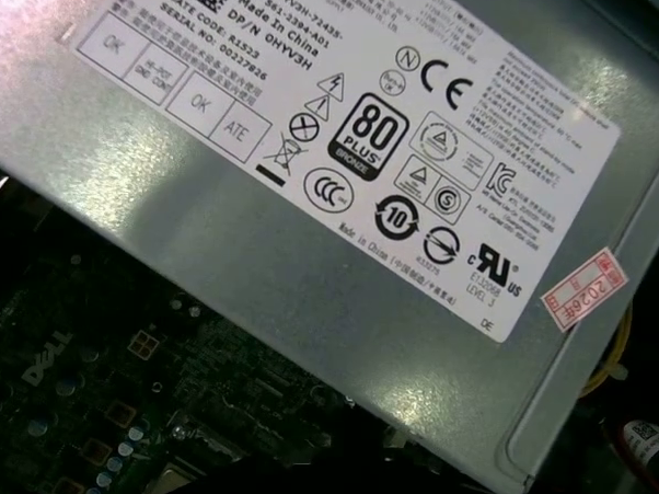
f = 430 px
[INFO] camera proximity point 25,369 vs point 360,391: point 360,391
[INFO] point 180,192 distance to camera: 0.06 m
[INFO] the power-supply label seen at 337,170 distance from lens: 0.07 m
